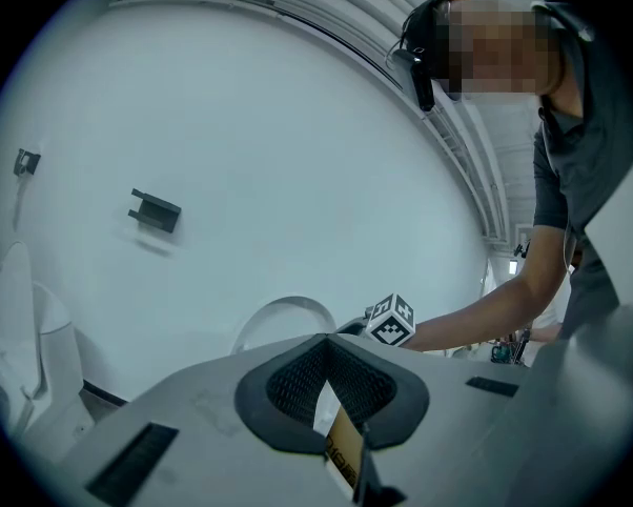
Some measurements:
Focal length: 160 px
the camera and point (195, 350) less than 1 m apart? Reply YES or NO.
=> YES
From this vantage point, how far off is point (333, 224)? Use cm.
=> Looks like 72 cm.
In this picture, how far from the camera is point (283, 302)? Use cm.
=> Looks like 43 cm.
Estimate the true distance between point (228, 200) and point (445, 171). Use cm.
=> That's roughly 185 cm.
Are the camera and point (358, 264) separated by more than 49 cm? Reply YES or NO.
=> YES
